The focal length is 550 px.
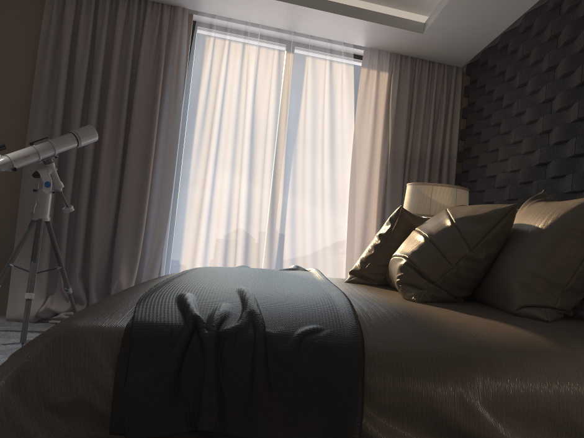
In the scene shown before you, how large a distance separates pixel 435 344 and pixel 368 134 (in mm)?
3548

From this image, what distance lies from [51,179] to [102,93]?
98 cm

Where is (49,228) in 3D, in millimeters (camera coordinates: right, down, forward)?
(-1539, 61, 3717)

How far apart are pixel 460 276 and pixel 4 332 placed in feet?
9.97

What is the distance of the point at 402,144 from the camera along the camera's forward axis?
4766 millimetres

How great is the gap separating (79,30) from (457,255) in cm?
354

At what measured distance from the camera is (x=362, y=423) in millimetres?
1254

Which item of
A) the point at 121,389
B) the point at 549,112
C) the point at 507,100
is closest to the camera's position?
the point at 121,389

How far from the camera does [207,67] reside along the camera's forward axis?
4555 millimetres

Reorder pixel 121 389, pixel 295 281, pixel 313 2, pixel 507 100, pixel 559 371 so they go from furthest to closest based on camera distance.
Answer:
pixel 313 2
pixel 507 100
pixel 295 281
pixel 559 371
pixel 121 389

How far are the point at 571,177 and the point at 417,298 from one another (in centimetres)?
146

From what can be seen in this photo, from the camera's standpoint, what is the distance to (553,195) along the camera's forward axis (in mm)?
2969

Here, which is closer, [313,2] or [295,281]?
[295,281]

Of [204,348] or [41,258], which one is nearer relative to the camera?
[204,348]

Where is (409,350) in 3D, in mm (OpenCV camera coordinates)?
(299, 336, 1371)

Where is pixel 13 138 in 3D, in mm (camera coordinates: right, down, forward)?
(-2047, -596, 4327)

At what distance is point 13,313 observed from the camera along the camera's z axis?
4080 millimetres

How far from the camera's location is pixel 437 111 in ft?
16.0

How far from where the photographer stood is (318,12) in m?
4.14

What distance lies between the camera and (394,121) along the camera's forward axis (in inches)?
190

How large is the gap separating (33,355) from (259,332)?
495mm

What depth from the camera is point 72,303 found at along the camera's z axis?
388cm
